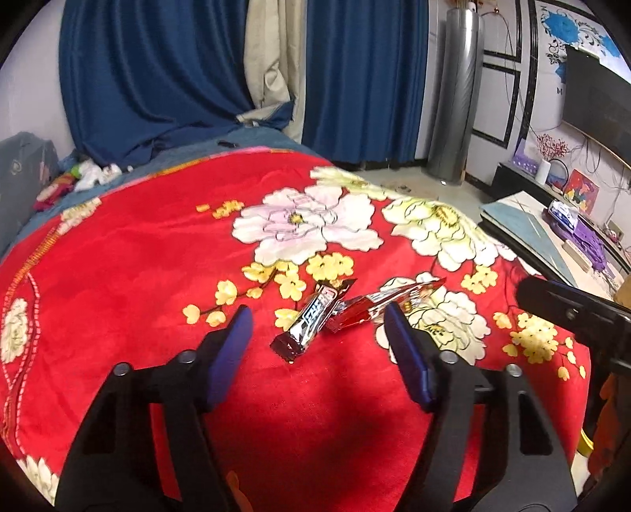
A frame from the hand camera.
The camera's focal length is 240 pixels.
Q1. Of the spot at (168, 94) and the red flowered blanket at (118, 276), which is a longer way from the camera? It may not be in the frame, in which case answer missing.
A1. spot at (168, 94)

